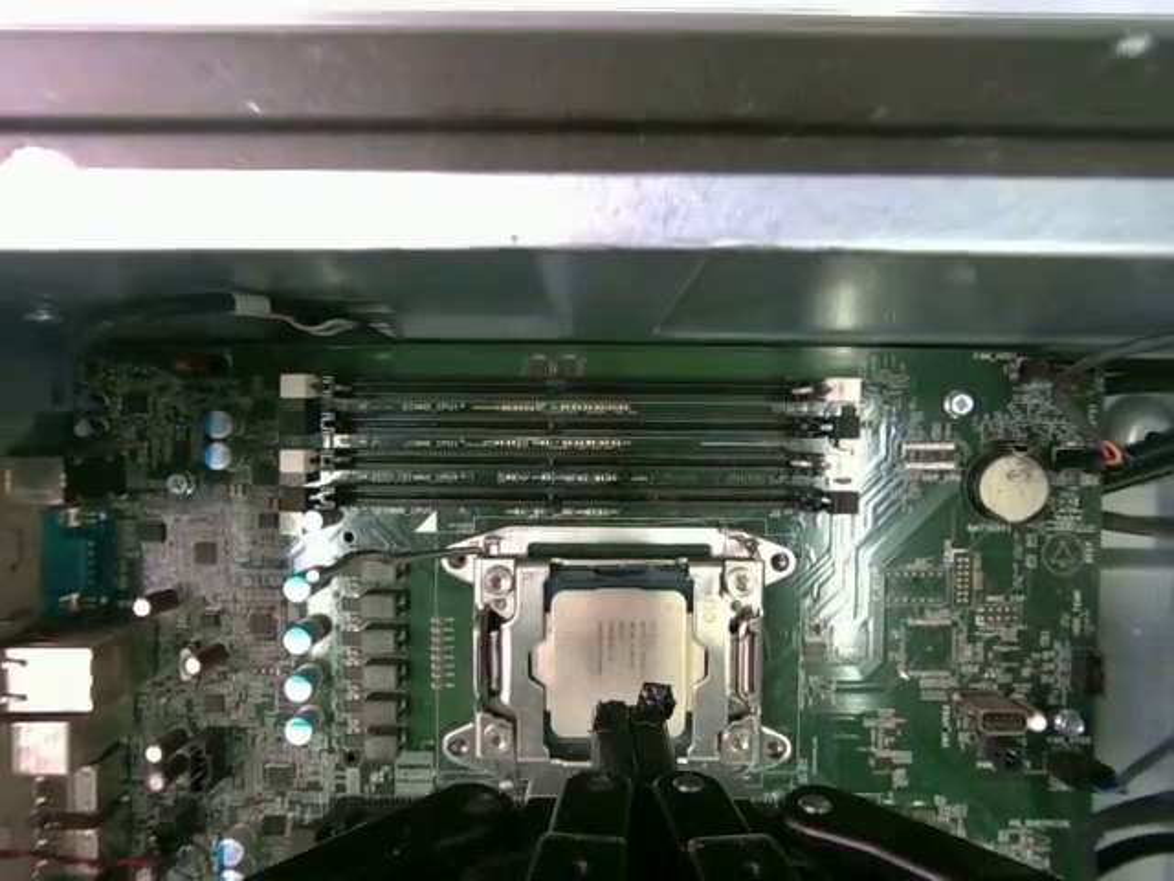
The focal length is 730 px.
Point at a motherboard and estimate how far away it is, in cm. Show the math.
Position in the image: (353, 579)
Opposite edges: (36, 612), (1095, 605)
Size in the image = √((1095 - 36)² + (612 - 605)²) = 1059 px
Actual size ≈ 30.8 cm
Depth = focal length × actual size / size in the image = 730 × 30.8 / 1059 = 21.2 cm
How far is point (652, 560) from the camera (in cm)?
21.2
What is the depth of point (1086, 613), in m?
0.216
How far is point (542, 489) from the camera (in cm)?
21.4
